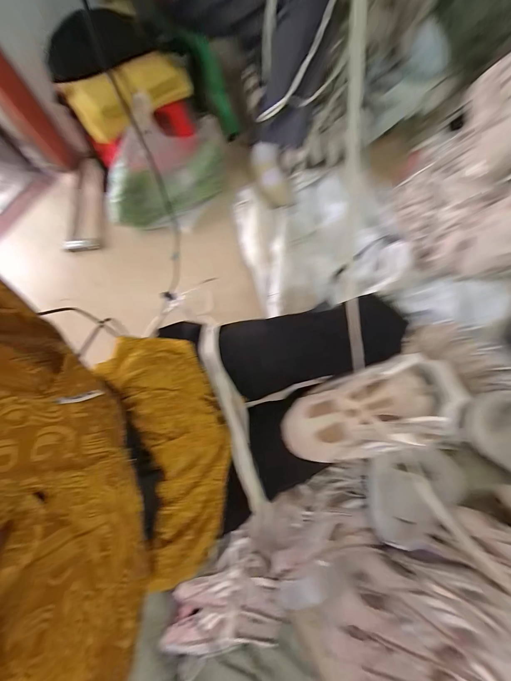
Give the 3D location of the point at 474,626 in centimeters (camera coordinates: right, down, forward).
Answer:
(31.0, 40.7, 37.0)

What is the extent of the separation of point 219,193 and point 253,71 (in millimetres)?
343

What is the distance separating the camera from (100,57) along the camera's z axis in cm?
69.2

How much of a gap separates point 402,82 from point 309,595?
1.482 metres

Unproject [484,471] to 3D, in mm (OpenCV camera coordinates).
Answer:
(534, 305, 606)

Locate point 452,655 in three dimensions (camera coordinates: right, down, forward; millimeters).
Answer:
(278, 443, 366)

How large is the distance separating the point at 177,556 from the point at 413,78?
141.0 centimetres

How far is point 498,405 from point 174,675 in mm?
949

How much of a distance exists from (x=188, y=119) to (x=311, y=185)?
0.447 meters

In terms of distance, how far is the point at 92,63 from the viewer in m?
0.706

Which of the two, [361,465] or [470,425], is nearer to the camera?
[361,465]

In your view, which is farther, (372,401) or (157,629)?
(157,629)

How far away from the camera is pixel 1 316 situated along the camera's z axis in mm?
182

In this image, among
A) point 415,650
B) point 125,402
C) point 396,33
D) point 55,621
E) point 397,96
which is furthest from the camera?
point 397,96

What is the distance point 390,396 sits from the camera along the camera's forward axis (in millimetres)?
363

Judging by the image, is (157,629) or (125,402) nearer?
(125,402)

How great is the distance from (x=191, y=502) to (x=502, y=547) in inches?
20.05

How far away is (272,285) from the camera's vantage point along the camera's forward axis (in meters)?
0.705

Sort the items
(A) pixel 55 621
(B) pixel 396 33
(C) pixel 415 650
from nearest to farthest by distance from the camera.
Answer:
(A) pixel 55 621
(C) pixel 415 650
(B) pixel 396 33

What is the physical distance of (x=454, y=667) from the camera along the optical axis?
355 mm

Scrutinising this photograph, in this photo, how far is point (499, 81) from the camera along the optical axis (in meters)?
0.526

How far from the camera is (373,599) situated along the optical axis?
459 millimetres

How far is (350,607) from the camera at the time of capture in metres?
0.466
